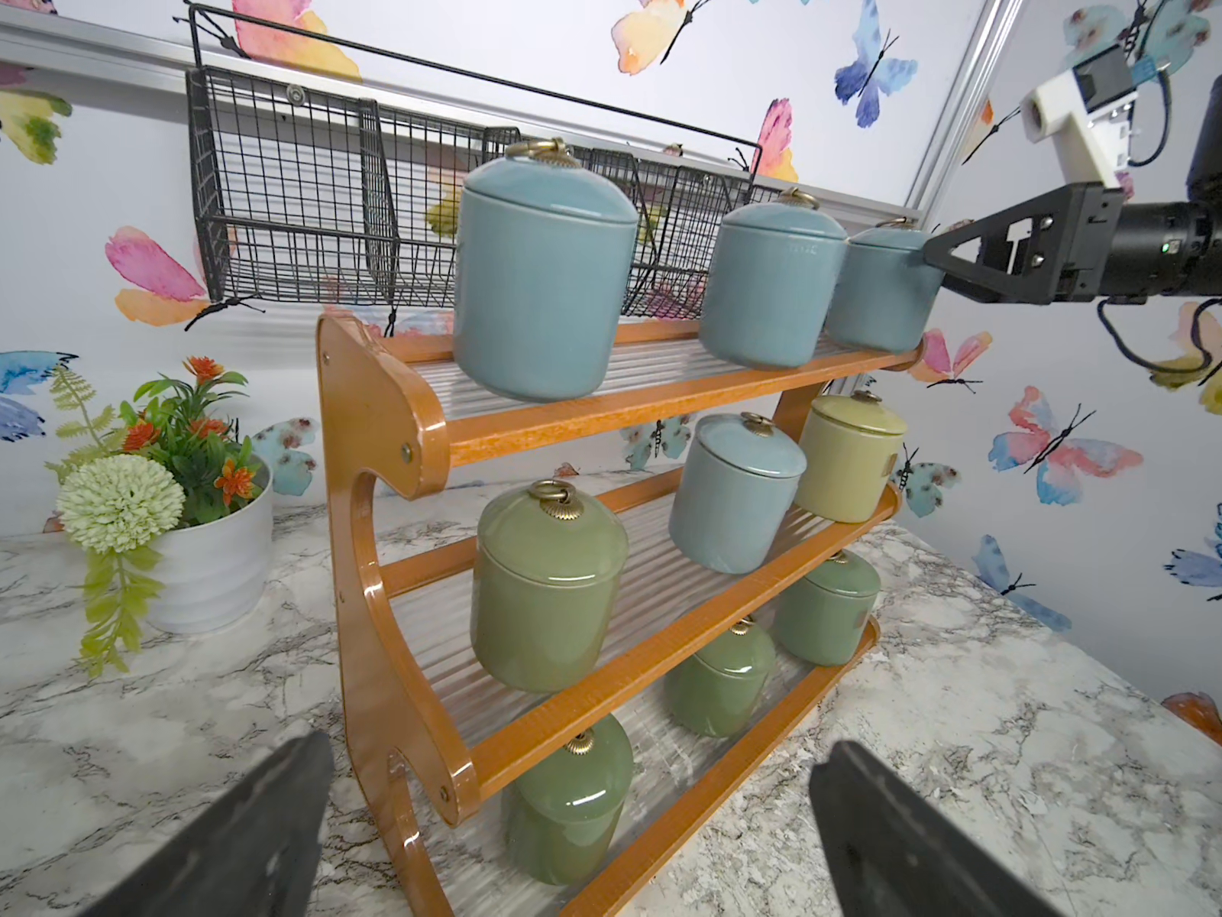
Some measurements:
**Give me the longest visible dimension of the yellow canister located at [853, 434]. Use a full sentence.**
The real-world length of the yellow canister located at [853, 434] comes to approximately 10.9 cm.

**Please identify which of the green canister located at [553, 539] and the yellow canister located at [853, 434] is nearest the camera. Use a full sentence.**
Between the yellow canister located at [853, 434] and the green canister located at [553, 539], the nearer to the camera turns out to be the green canister.

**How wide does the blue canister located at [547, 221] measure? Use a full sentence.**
The real-world width of the blue canister located at [547, 221] is close to 7.1 cm.

